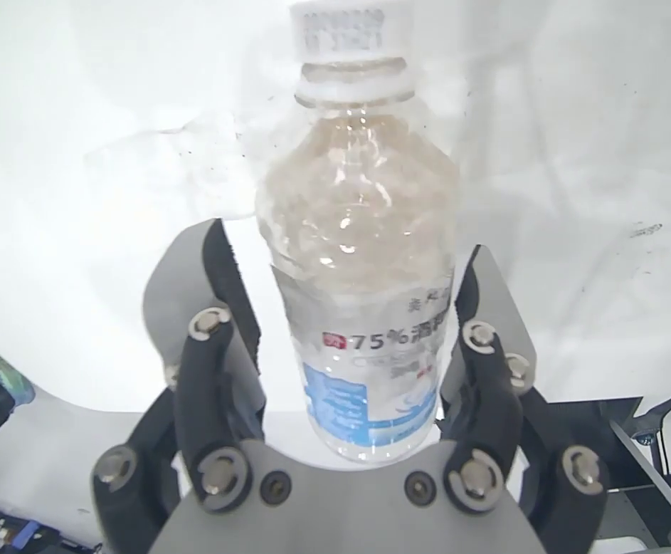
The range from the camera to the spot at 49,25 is 111 millimetres.
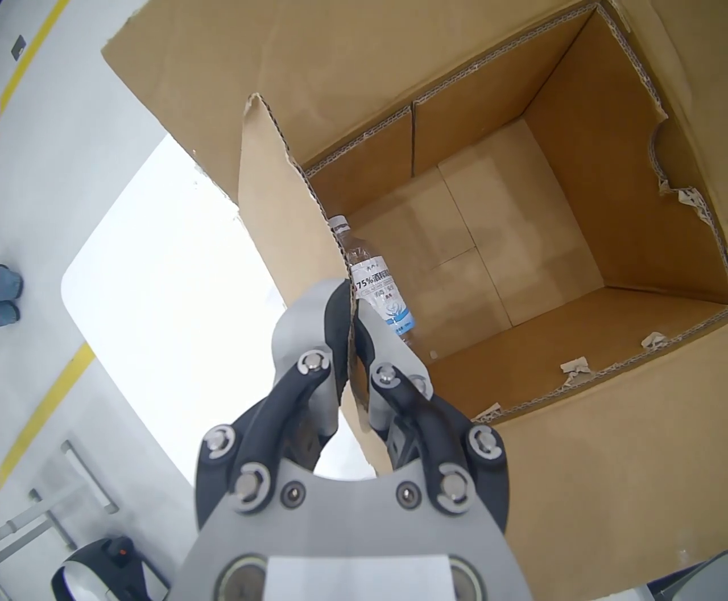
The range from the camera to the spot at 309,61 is 166 millimetres.
